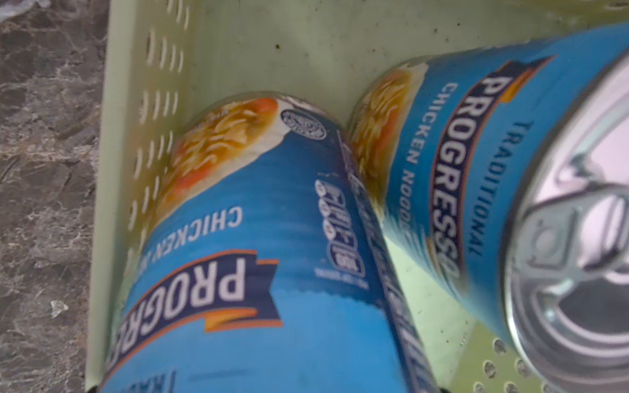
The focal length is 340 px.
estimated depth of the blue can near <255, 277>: 7.0 cm
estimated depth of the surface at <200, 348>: 6.0 cm
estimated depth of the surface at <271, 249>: 7.6 cm
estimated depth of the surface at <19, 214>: 14.7 cm
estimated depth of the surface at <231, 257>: 7.4 cm
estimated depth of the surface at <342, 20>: 16.2 cm
